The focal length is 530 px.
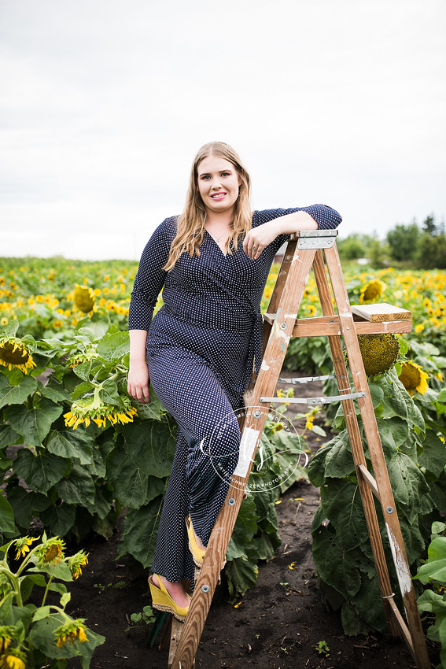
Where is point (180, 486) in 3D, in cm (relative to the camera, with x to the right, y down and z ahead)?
(-16, 56, 195)

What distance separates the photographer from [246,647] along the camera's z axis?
2049 mm

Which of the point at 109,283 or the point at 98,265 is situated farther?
the point at 98,265

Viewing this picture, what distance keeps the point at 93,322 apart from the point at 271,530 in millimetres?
1721

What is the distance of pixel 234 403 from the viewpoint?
1.98 metres

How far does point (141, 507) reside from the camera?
2.26 m

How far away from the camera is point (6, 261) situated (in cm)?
1766

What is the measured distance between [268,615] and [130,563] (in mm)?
671

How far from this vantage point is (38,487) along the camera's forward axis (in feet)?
7.49

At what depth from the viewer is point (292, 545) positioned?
9.20 ft

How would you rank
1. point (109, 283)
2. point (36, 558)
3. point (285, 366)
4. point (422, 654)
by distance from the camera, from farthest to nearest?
1. point (109, 283)
2. point (285, 366)
3. point (422, 654)
4. point (36, 558)

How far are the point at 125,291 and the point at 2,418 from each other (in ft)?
14.8

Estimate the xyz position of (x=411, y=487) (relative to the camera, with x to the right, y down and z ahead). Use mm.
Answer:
(745, 604, 2076)

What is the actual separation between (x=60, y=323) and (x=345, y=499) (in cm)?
317

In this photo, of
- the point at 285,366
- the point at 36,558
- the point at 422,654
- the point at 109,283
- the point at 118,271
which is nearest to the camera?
the point at 36,558

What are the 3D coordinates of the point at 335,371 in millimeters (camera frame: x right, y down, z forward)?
(424, 141, 1980)

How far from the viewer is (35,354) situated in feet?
7.22

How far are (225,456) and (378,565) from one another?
83 centimetres

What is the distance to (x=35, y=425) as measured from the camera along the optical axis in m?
2.19

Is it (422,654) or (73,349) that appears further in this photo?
(73,349)

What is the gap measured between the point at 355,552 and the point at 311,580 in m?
0.46

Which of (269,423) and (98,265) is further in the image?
(98,265)

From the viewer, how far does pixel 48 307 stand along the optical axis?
179 inches
